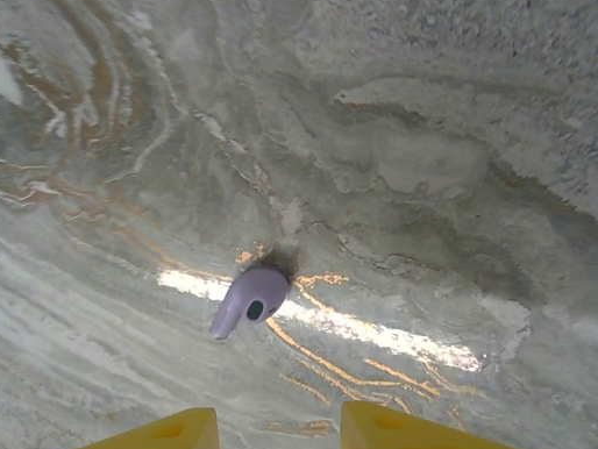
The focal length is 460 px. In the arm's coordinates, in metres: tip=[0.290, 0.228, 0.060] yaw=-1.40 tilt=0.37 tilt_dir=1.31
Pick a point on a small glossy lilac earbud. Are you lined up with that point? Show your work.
Small glossy lilac earbud: at (255, 296)
Going straight down, the gripper lands at: (327, 330)
Offset right in the picture: about -0.017 m
Offset up in the picture: about 0.015 m
Picture right, in the arm's axes = (cos(yaw), sin(yaw)) = (cos(-1.40), sin(-1.40)) = (0.170, -0.985)
Picture up, in the arm's axes = (-sin(yaw), cos(yaw)) = (0.985, 0.170)
Move = offset right * picture right + offset up * picture up = -0.017 * (0.170, -0.985) + 0.015 * (0.985, 0.170) = (0.012, 0.019) m
Goal = tip + move = (0.290, 0.228) + (0.012, 0.019) = (0.302, 0.247) m
Distance to move = sqrt(0.012^2 + 0.019^2) = 0.022 m
Lined up (within 0.02 m)? 0.022 >= 0.02, so no
